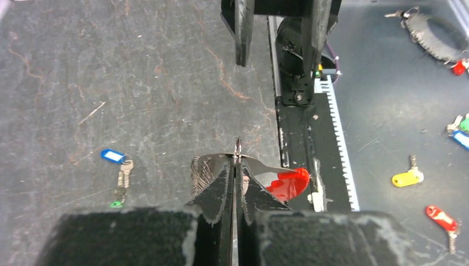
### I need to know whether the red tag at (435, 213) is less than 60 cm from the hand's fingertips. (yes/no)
Yes

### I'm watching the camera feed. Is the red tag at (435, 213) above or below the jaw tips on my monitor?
Below

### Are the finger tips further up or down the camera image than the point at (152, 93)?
Down

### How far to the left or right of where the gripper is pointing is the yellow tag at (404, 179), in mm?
Right by 308 mm

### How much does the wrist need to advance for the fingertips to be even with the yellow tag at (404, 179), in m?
About 0.128 m

